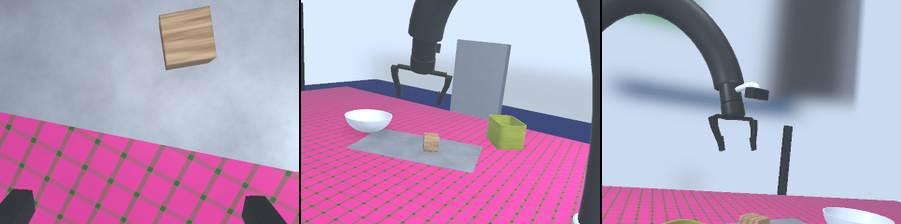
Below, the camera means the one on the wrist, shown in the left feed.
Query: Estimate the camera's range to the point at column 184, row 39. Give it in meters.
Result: The camera is 0.228 meters from the point at column 184, row 39.
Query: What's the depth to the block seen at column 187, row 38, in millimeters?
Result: The camera is 228 millimeters from the block seen at column 187, row 38.
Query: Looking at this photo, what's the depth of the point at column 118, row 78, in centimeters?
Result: Depth: 27.5 centimeters.
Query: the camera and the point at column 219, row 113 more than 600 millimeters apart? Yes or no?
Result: no
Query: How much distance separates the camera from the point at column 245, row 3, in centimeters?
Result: Looks like 26.5 centimeters.
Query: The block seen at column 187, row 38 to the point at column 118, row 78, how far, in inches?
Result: That's roughly 3.3 inches.
